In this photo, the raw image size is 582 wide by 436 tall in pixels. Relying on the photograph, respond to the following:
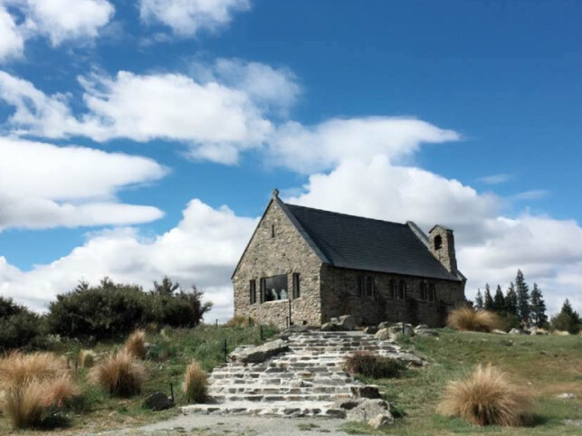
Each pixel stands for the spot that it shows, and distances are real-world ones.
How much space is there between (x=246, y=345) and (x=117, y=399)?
803cm

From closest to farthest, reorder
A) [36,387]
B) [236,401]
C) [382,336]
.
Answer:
[36,387], [236,401], [382,336]

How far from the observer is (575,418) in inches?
611

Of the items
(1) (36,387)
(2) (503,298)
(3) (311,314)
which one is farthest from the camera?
(2) (503,298)

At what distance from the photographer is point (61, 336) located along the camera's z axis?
28.0 meters

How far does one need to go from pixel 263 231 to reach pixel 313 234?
270cm

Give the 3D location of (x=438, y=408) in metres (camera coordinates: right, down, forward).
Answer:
(3.26, 4.25, 15.38)

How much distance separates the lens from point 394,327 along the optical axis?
26559 millimetres

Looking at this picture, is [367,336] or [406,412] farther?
[367,336]

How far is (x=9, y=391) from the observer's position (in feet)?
45.7

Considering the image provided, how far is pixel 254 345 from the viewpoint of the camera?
2410cm

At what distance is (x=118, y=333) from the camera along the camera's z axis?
2827 centimetres

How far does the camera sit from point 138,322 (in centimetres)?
2910

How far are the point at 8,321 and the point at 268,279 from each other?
12889 mm

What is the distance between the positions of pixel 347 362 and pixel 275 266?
13.5m

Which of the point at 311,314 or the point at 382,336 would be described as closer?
the point at 382,336

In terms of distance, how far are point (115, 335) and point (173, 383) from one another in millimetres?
10738

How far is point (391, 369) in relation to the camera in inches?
775

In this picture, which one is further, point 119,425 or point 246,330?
point 246,330

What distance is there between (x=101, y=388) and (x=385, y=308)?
19578 millimetres

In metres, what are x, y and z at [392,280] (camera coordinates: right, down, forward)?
(5.09, 3.21, 34.73)

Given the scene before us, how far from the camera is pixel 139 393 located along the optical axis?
666 inches

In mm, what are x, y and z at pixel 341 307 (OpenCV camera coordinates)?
(2326, 4177, 31800)
